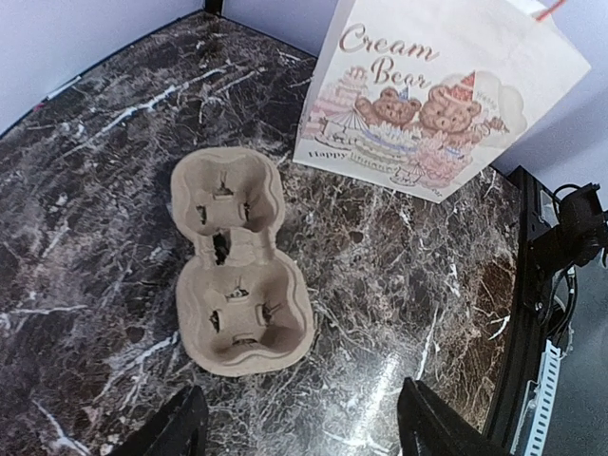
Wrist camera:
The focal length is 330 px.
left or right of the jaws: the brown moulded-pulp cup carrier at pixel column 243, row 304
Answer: Should be left.
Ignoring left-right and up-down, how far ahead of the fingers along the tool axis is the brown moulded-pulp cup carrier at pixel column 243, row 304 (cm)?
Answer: 17.6 centimeters or so.
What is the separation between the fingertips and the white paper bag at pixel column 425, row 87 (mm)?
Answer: Approximately 289 millimeters.
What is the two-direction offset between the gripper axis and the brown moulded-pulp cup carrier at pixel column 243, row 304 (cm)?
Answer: Shift 5.2 centimeters left and 9.4 centimeters down.
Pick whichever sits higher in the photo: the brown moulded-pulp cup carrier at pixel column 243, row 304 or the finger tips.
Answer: The brown moulded-pulp cup carrier at pixel column 243, row 304 is higher in the photo.
